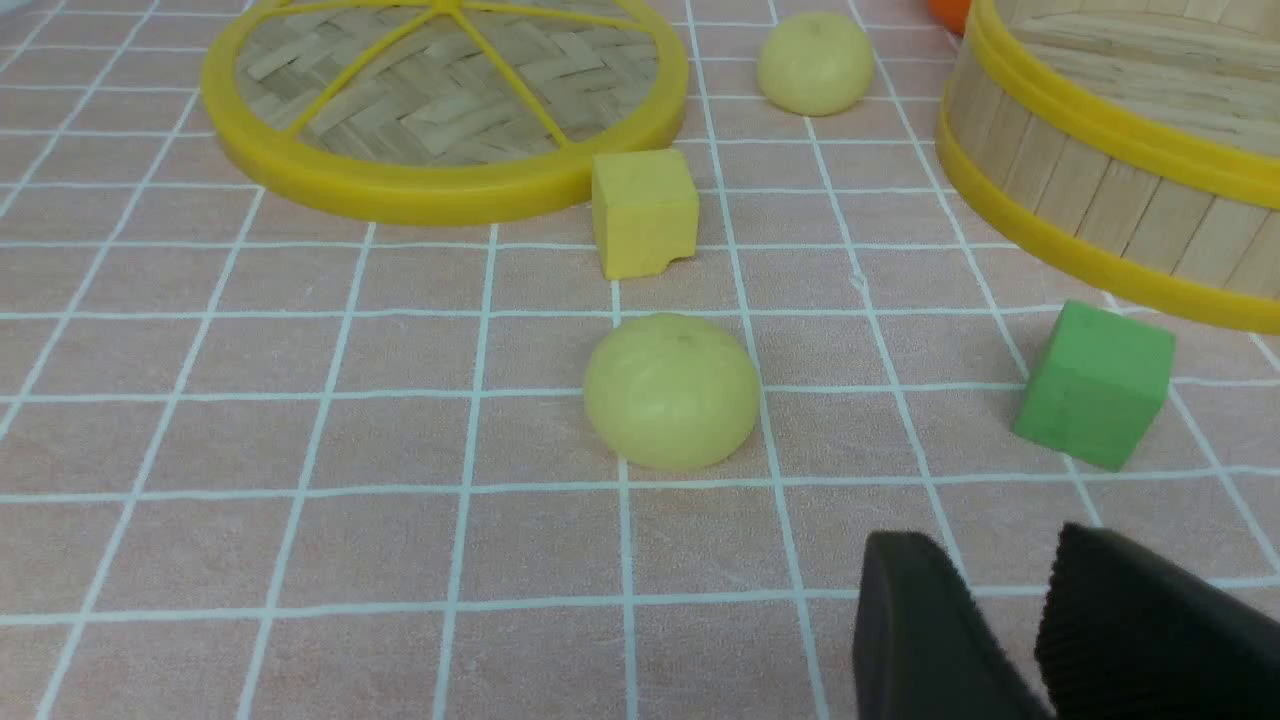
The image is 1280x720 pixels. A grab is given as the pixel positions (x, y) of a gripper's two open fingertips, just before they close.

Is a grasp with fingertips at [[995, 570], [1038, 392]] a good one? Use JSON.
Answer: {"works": false, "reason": "finger_hits_object"}

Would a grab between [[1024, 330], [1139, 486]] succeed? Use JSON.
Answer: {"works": true}

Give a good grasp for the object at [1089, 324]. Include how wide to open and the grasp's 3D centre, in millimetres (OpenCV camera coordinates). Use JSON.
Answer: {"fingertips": [[994, 370], [1170, 434]], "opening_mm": 57, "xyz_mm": [144, 10, 301]}

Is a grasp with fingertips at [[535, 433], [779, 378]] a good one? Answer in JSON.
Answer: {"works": true}

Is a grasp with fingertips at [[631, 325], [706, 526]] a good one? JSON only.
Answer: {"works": true}

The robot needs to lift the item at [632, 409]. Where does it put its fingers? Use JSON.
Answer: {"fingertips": [[549, 402], [787, 430]]}

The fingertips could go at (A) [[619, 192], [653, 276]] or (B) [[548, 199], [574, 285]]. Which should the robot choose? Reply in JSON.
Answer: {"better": "A", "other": "slips"}

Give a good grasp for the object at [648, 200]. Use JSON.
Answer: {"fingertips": [[567, 237], [710, 224]]}

